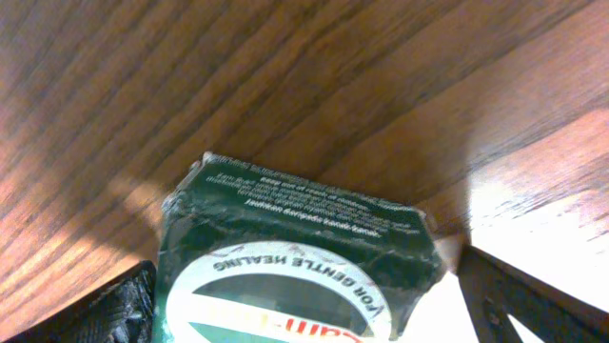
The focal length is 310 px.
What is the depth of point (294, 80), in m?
0.076
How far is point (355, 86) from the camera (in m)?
0.076
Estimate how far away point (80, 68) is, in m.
0.078
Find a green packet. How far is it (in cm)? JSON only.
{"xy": [301, 262], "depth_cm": 6.8}
